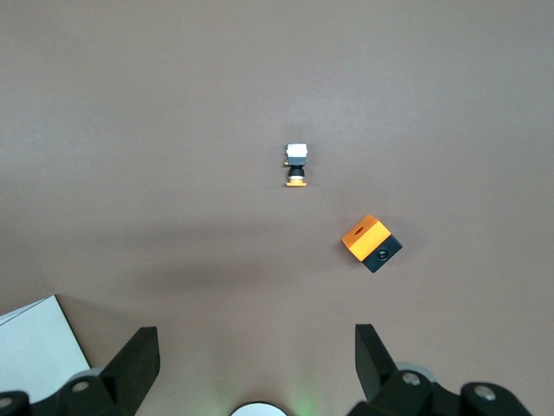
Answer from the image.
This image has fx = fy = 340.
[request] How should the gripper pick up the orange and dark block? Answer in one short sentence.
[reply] Turn the gripper to line up with the block's tilted sides, then grip it gently across two opposite sides.
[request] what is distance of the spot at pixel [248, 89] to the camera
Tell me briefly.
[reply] Estimated at 24.1 inches.
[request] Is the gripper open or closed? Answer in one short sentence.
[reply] The gripper is open, with its two black fingers spread apart.
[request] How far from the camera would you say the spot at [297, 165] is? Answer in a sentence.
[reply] It's roughly 24.0 inches from the lens.
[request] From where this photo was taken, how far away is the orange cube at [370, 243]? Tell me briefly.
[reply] 22.7 inches.
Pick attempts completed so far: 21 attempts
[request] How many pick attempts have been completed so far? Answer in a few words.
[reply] 21 attempts
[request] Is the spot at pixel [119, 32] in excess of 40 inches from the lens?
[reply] no
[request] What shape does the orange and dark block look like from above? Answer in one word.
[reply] Rectangle
